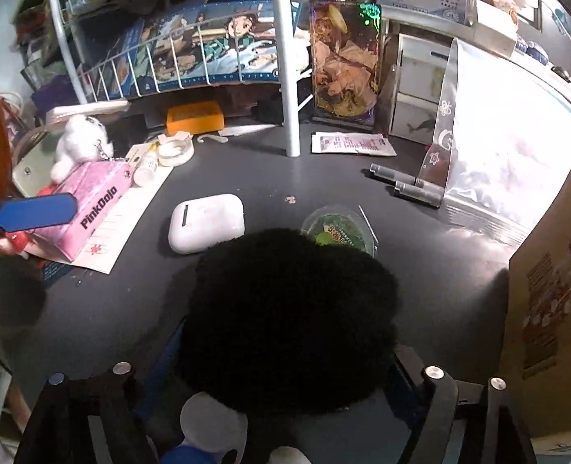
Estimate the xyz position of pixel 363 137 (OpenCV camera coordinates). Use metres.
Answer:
(0.083, -0.100, 0.244)

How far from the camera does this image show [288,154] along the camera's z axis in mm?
227

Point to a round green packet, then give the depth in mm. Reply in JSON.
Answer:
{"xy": [338, 228], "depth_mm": 126}

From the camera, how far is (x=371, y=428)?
0.088 metres

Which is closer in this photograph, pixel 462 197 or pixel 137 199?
pixel 462 197

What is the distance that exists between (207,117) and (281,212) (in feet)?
0.552

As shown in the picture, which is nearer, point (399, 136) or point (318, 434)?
point (318, 434)

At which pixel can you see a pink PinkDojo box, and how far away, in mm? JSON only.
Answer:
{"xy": [88, 215], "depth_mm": 165}

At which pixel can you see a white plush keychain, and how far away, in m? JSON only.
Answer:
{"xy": [80, 141], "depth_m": 0.185}

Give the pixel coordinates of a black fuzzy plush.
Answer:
[292,321]

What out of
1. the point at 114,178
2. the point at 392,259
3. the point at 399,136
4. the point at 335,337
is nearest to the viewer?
the point at 335,337

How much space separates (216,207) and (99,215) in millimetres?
121

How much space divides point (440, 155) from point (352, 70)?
0.125 meters

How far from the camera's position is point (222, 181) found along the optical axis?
210 mm

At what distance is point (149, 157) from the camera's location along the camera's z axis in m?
0.224

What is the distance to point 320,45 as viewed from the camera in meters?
0.208

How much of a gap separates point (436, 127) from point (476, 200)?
7.2cm

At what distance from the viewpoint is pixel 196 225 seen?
14.8 centimetres

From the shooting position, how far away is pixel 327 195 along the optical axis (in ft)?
0.616

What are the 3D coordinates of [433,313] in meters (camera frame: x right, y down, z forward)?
(0.085, 0.044, 0.120)

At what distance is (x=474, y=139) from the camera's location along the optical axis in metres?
0.143

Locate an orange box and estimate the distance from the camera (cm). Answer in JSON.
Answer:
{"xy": [194, 116], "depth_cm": 25.9}

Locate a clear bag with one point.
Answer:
(509, 153)
